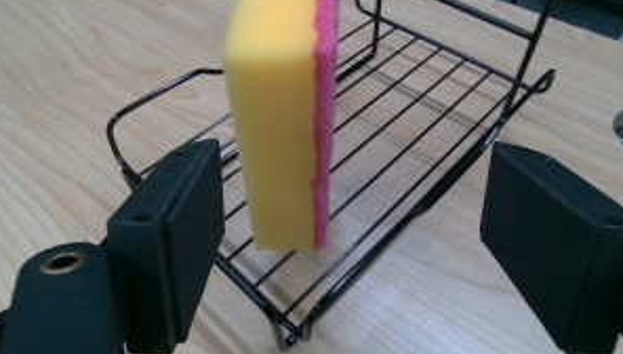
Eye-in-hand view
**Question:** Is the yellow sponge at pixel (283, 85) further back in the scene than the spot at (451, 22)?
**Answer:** No

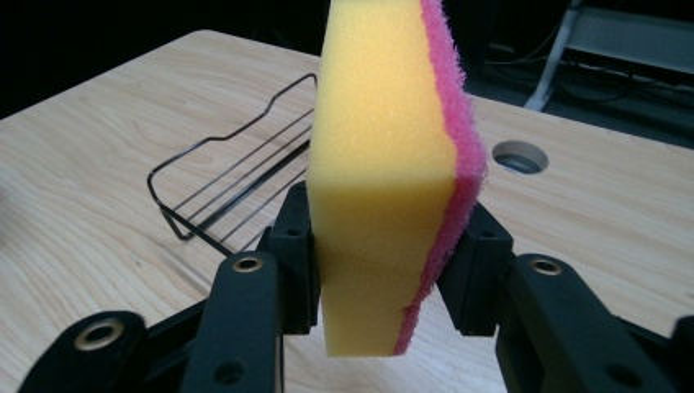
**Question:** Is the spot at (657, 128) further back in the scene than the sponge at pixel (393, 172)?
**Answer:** Yes

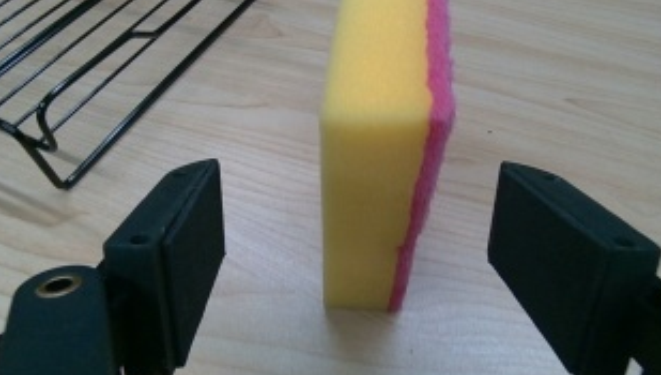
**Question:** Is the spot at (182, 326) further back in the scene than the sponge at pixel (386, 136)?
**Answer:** No

